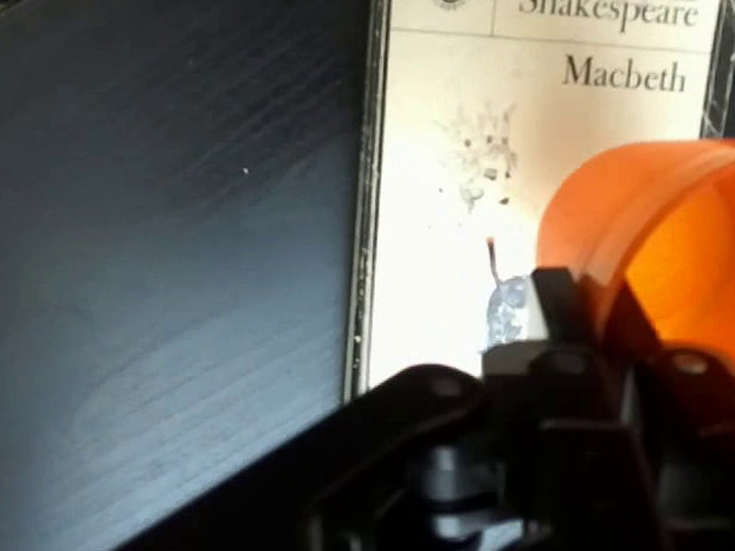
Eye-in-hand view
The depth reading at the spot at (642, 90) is 25.2 centimetres.
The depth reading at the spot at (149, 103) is 24.9 centimetres.
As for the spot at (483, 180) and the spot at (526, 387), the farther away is the spot at (483, 180).
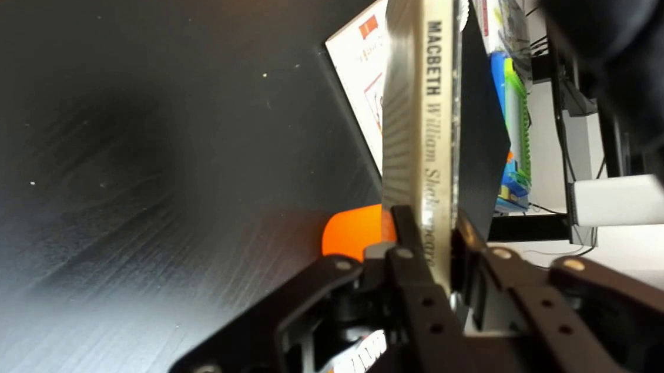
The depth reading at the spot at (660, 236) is 102.4 centimetres.
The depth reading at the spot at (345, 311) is 11.7 centimetres.
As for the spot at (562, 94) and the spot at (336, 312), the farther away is the spot at (562, 94).
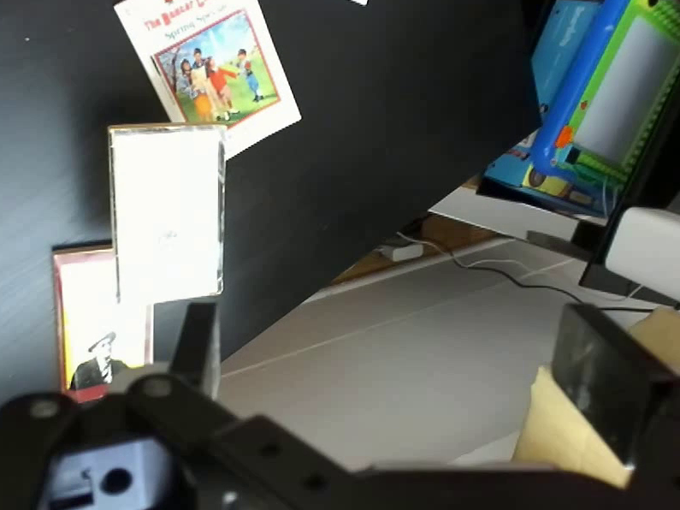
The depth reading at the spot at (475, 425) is 107.9 centimetres.
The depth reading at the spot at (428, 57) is 80.0 centimetres.
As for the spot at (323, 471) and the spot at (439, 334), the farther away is the spot at (439, 334).
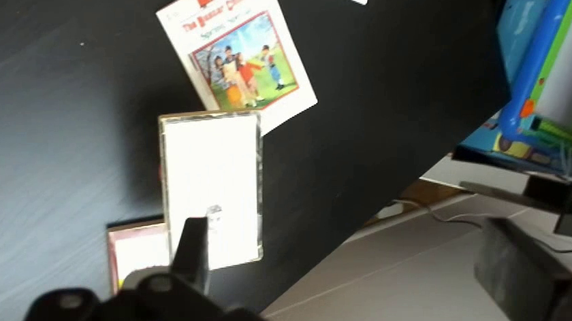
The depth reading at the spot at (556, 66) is 98.6 centimetres.
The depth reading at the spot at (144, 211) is 59.3 centimetres.
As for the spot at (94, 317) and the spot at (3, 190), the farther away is the spot at (3, 190).
